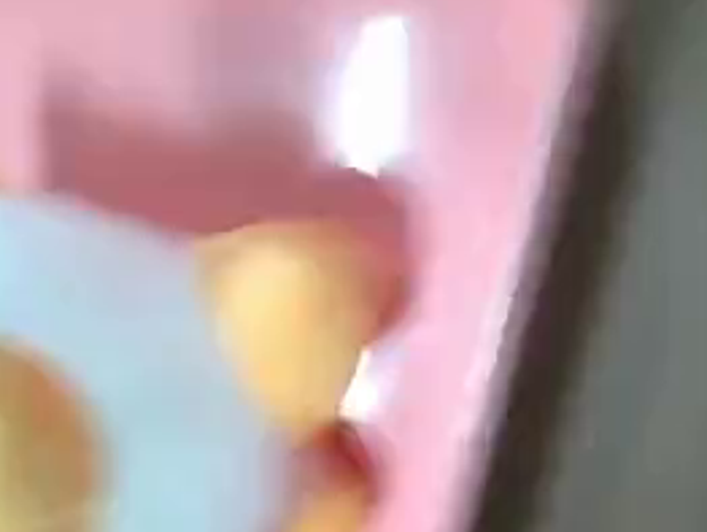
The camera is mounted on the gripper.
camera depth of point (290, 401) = 27.8 cm
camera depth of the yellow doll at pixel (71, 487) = 25.9 cm
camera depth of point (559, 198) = 31.8 cm
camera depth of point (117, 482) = 26.6 cm
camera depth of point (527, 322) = 33.5 cm
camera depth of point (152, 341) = 26.8 cm
